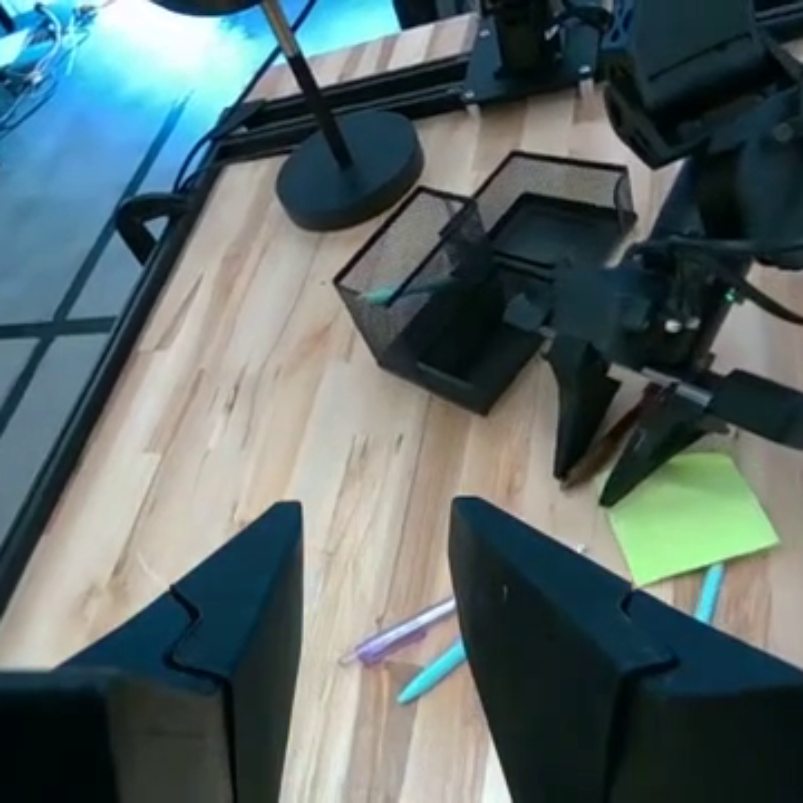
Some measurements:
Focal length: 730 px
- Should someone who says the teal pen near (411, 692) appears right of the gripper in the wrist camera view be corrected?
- No.
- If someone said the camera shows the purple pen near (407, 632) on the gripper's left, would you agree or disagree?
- Disagree.
